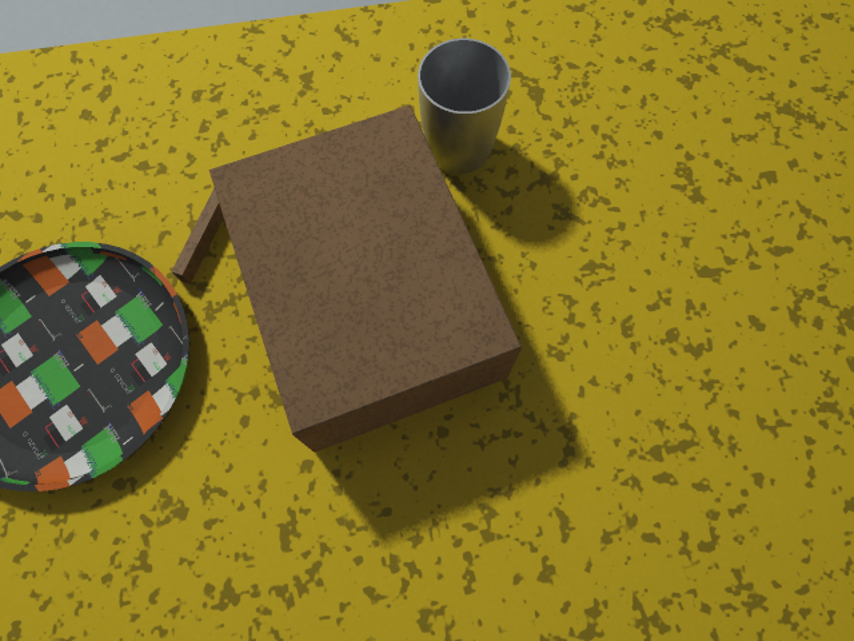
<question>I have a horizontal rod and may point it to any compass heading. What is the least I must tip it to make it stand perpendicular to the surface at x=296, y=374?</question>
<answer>~90°</answer>
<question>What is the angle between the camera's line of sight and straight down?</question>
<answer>~20°</answer>
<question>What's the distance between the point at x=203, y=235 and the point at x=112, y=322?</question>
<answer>~3.3 inches</answer>
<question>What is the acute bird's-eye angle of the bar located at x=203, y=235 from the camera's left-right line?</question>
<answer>~71°</answer>
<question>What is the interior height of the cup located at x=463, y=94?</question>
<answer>~2.8 inches</answer>
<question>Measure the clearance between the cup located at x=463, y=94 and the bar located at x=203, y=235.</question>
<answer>~5.4 inches</answer>
